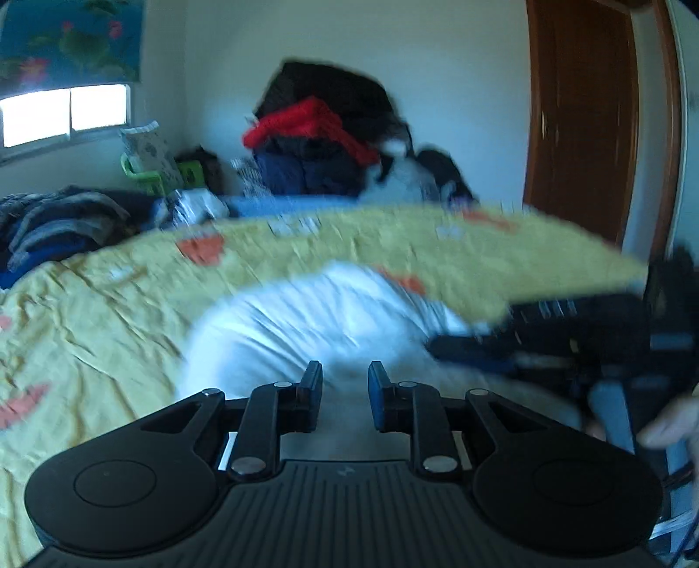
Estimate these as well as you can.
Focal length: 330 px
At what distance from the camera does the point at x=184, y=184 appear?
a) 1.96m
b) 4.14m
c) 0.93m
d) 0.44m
a) 1.96m
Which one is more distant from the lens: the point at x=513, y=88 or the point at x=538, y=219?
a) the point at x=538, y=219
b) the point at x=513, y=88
b) the point at x=513, y=88
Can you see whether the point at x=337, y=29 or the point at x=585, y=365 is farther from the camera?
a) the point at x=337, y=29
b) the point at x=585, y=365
a) the point at x=337, y=29
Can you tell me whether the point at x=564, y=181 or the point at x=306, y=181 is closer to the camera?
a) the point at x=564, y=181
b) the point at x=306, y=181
b) the point at x=306, y=181
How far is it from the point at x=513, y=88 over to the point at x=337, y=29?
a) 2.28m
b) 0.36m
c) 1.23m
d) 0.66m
c) 1.23m
